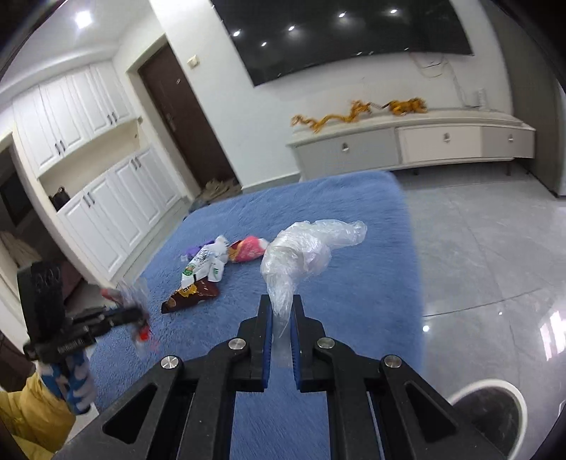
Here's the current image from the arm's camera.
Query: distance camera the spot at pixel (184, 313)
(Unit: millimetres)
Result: 307 mm.
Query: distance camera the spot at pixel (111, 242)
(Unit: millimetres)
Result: 1640 mm.
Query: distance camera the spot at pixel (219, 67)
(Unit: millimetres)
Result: 1094 mm.
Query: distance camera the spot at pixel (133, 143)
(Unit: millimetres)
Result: 1967 mm.
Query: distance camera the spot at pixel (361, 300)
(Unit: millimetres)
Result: 215 mm.
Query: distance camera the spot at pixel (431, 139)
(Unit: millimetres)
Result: 888 mm.
